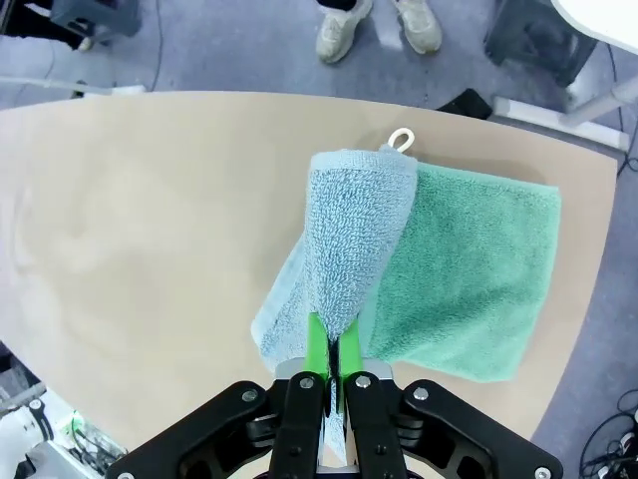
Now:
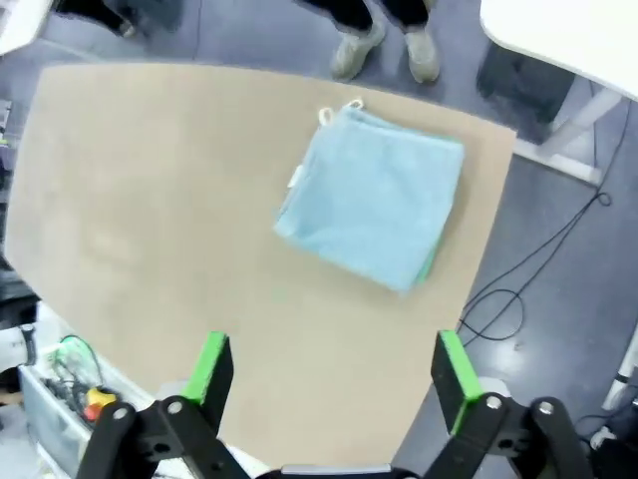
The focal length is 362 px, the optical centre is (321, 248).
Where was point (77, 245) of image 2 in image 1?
[62, 330]
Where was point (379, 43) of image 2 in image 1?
[367, 13]
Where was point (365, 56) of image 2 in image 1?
[354, 30]
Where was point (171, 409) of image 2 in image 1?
on the gripper
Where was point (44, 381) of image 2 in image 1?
[67, 447]
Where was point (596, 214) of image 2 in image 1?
[627, 181]
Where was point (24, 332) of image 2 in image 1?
[33, 411]
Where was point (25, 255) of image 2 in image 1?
[13, 334]
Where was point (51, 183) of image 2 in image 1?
[18, 255]
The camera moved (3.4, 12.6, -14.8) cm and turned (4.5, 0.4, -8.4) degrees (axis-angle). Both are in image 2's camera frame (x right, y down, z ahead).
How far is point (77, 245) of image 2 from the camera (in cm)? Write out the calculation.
Match in image 1: (62, 330)
Lens distortion: too large to triangulate
Estimated depth ≈ 66.4 cm
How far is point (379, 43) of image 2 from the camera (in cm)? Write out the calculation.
Match in image 1: (367, 13)
Lens distortion: too large to triangulate
Estimated depth ≈ 130.9 cm
